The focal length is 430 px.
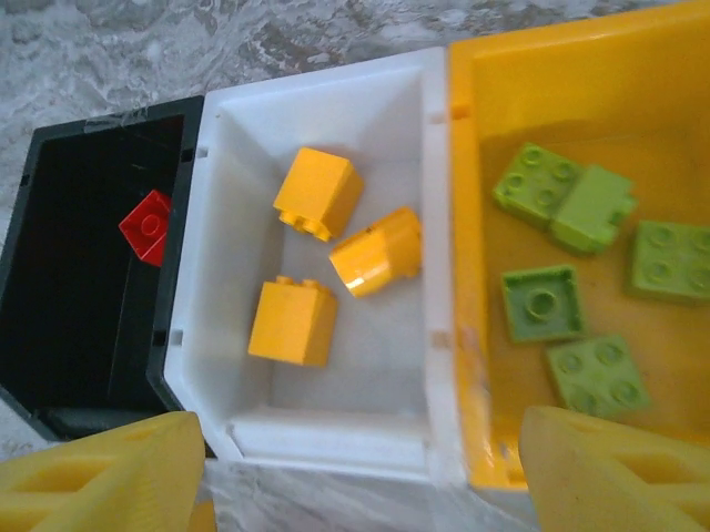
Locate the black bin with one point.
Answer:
(67,333)

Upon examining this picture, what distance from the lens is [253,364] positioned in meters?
0.23

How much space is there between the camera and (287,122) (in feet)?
0.74

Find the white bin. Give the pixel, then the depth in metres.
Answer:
[333, 438], 0.190 metres

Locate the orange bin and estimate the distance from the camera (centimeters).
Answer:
[472,277], 15.3 centimeters

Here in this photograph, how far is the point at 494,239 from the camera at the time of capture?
0.23m

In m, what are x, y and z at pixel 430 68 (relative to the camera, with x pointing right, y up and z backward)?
(0.031, 0.084, -0.181)

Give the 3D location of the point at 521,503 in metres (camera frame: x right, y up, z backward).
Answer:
(0.076, -0.110, -0.198)

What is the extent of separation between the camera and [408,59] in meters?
0.19

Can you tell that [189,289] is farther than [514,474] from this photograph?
Yes

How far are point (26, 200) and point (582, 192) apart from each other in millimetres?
291

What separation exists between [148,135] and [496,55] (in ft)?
0.61

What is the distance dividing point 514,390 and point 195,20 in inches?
14.44

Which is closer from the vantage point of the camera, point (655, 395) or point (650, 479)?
point (650, 479)

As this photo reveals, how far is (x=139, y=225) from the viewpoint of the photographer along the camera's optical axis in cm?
25.9

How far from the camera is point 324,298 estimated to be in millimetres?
230

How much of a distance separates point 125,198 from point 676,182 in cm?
33.2

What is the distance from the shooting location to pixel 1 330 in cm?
22.6

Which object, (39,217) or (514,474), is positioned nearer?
(514,474)

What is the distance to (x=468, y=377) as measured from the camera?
0.14 meters
